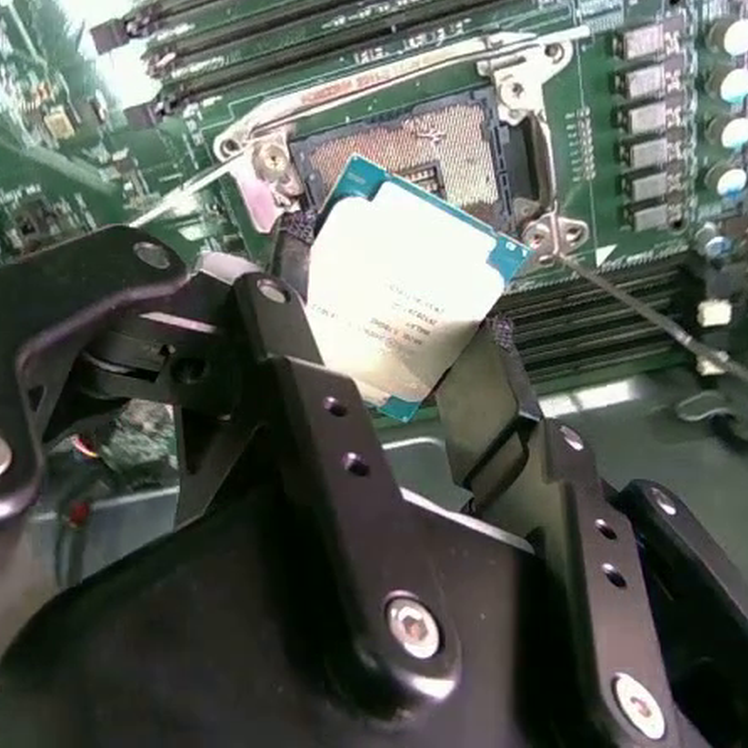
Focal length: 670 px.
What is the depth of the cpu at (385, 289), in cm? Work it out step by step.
Physical size ≈ 4.3 cm
Edge pixels: (310, 247), (471, 338)
Size in the image = √((471 - 310)² + (338 - 247)²) = 185 px
Distance = focal length · physical size / size in the image = 670 · 4.3 / 185 = 15.6 cm
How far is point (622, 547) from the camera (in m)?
0.092
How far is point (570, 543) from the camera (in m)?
0.089
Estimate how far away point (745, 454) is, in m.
0.206
